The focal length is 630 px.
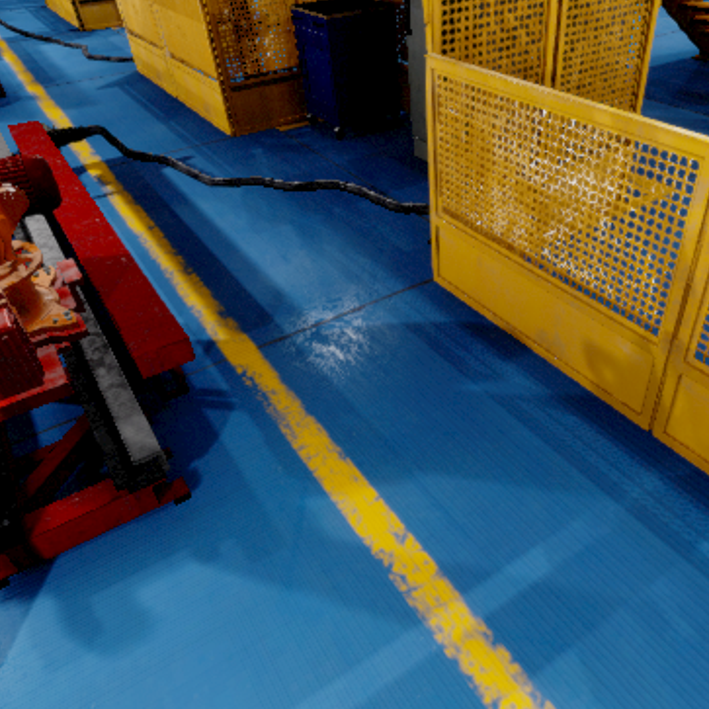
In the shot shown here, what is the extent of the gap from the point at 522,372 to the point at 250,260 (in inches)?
96.5

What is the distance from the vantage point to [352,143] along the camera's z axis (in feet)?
23.0

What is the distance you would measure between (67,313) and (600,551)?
10.1 feet

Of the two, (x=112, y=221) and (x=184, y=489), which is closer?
(x=184, y=489)

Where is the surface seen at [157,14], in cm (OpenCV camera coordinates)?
(-237, -419, 831)

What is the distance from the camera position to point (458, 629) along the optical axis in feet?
7.95

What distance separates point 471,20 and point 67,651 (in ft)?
12.6

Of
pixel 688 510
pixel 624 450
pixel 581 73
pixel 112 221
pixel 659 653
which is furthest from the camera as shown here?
pixel 112 221

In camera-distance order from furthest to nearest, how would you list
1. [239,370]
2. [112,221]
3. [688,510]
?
[112,221] > [239,370] > [688,510]

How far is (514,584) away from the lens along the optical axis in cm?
254

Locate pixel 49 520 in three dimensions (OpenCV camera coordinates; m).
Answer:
(-1.31, 0.73, 2.88)

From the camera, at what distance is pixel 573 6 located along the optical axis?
13.2 feet

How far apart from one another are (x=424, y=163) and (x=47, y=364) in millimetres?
4195

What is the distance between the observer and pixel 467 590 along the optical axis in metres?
2.55

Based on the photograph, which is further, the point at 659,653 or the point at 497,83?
the point at 497,83

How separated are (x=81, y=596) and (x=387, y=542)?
1.33 meters

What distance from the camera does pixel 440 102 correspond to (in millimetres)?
3861

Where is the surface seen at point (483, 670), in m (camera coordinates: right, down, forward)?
(0.50, 1.20, 2.28)

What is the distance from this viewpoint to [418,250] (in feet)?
16.2

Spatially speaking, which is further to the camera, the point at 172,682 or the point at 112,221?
the point at 112,221

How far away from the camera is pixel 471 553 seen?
2692mm

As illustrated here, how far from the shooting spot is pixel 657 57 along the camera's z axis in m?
8.87

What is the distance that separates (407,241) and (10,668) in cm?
375
